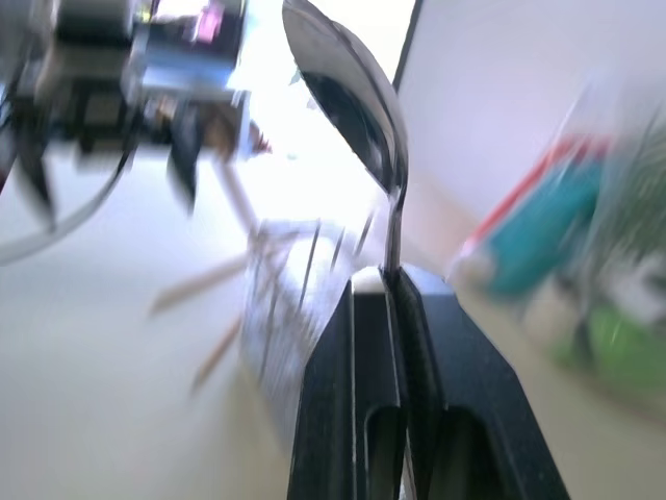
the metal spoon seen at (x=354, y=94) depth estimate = 10cm
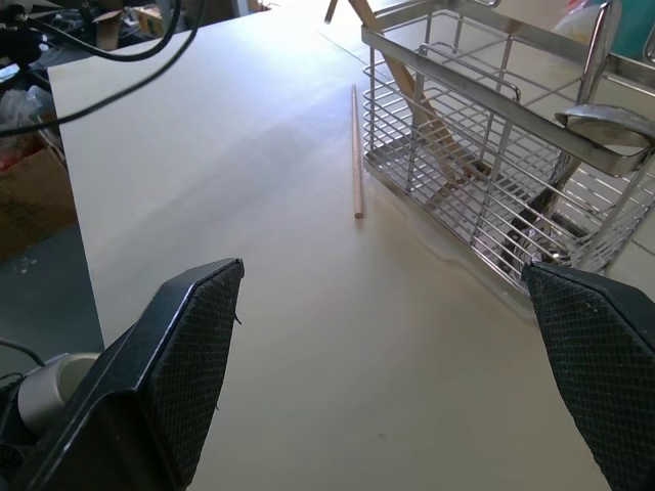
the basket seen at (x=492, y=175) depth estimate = 25cm
